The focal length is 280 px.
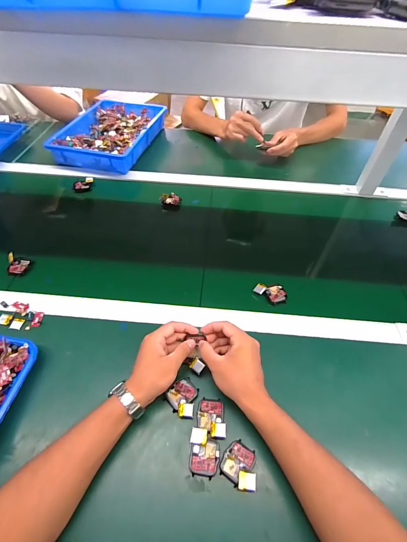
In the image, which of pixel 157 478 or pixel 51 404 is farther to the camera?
pixel 51 404

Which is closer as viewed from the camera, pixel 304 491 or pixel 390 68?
pixel 390 68

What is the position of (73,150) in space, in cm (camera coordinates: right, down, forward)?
(-35.4, -33.0, 77.6)

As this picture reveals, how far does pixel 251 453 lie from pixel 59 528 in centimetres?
24.1

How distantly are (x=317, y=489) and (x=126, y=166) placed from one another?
781mm

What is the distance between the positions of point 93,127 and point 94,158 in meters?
0.193

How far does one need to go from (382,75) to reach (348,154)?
2.328ft

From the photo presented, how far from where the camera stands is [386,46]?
0.805ft

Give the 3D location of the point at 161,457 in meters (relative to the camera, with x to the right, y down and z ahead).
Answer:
(-0.057, 0.254, 0.387)

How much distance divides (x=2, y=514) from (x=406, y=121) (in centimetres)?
92.5

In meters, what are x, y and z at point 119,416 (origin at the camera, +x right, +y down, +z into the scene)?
(-0.109, 0.187, 0.366)

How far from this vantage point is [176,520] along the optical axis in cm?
34.5

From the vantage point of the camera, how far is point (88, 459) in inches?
13.60

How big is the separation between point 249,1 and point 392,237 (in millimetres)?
719

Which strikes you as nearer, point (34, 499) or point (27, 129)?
point (34, 499)

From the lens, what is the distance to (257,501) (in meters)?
0.364

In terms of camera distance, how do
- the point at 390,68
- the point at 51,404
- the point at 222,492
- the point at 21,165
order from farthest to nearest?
1. the point at 21,165
2. the point at 51,404
3. the point at 222,492
4. the point at 390,68

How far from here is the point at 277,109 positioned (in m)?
0.983

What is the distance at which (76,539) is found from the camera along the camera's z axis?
1.072 ft

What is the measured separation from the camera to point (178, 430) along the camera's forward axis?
0.406 metres

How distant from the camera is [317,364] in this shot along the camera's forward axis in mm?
481

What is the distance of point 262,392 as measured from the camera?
37.8 centimetres

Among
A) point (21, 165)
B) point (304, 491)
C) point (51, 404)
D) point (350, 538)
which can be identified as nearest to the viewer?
point (350, 538)
